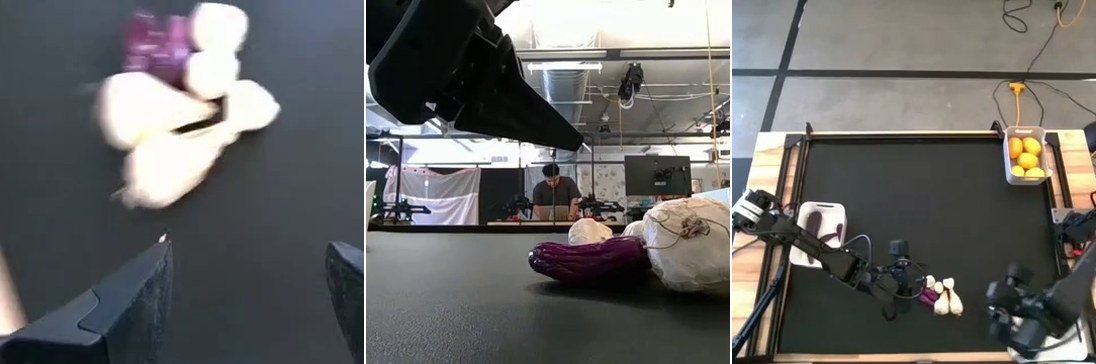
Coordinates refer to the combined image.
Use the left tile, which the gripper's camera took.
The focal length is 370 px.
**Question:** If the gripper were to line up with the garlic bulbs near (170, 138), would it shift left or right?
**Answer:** left

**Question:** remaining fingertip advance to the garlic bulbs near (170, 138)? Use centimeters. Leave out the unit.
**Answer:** 13.3

